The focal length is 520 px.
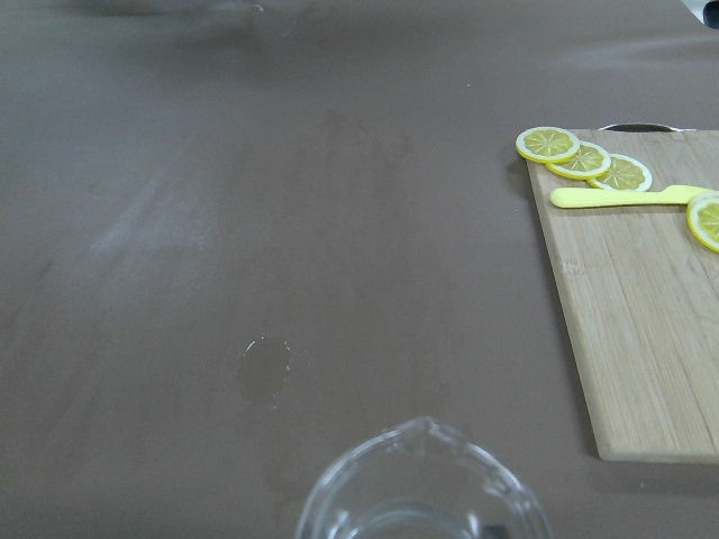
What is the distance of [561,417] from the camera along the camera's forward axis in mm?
341

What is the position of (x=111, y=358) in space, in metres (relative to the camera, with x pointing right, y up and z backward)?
(-0.181, -0.066, -0.377)

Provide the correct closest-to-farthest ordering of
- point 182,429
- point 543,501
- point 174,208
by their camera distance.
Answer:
point 543,501 < point 182,429 < point 174,208

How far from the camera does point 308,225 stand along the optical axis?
0.464 m

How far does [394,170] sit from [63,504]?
0.377 m

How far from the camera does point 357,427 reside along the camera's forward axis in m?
0.340

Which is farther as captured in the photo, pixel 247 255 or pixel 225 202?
pixel 225 202

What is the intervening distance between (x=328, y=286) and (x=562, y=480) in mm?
213

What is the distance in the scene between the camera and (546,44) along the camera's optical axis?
2.205ft

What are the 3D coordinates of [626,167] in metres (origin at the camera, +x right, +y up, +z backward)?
(0.241, 0.091, -0.471)

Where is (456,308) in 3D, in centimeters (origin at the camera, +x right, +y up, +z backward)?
(7.4, -3.1, -40.0)

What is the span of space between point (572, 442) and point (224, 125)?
45.6cm

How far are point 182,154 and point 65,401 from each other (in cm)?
27.6

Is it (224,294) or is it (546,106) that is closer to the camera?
(224,294)

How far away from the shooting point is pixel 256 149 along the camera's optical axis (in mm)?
537

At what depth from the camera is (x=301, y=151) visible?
0.534 metres

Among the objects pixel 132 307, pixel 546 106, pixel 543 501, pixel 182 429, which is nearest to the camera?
pixel 543 501

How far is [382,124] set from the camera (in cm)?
56.3

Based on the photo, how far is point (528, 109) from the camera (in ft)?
1.886

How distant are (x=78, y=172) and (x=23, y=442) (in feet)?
0.936

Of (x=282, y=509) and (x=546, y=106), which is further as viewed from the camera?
(x=546, y=106)

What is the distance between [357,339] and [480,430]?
10.6 centimetres

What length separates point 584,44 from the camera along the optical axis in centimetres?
67.0
